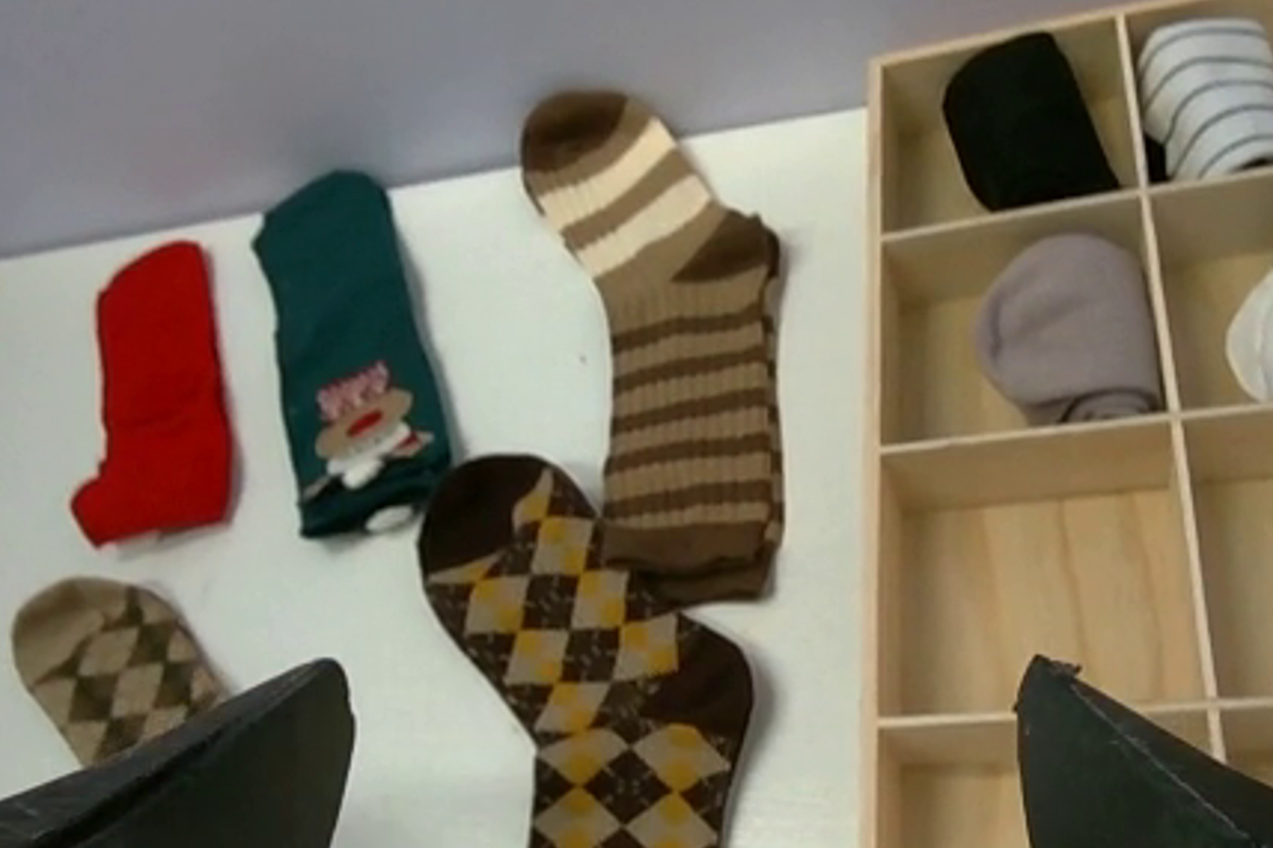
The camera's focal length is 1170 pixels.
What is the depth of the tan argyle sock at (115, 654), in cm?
57.8
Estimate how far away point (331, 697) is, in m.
0.144
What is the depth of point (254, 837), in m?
0.120
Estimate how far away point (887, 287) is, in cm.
49.7
